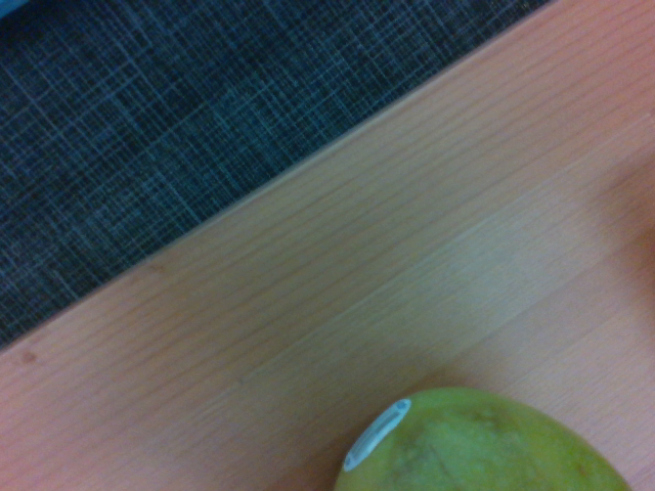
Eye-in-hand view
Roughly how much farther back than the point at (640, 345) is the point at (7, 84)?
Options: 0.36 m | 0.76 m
0.36 m
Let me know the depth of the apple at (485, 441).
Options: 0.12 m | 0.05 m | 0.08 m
0.12 m
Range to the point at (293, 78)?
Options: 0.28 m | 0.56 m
0.56 m
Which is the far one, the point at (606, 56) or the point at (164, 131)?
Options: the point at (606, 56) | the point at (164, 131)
the point at (164, 131)
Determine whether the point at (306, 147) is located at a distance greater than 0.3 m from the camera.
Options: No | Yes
Yes
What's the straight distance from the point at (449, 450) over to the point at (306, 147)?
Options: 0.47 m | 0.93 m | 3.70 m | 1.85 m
0.47 m
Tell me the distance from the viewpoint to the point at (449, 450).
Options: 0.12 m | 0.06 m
0.12 m
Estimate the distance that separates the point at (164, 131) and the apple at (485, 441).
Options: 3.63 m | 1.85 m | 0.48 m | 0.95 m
0.48 m
